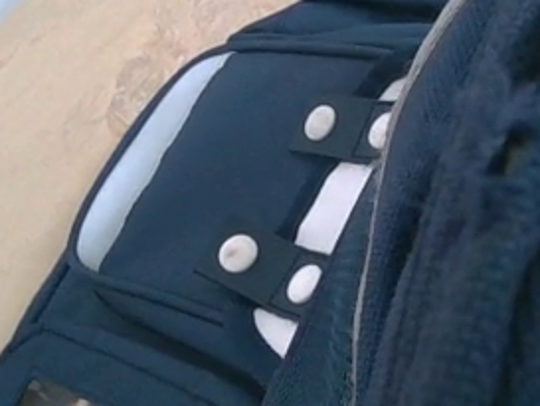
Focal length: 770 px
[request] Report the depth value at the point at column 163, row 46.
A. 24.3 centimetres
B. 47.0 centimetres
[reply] B
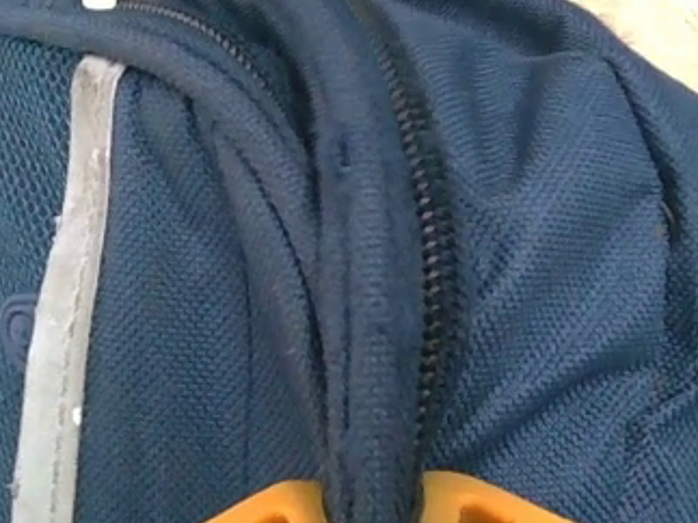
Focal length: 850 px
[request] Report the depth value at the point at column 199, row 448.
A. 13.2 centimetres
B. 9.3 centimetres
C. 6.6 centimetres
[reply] A
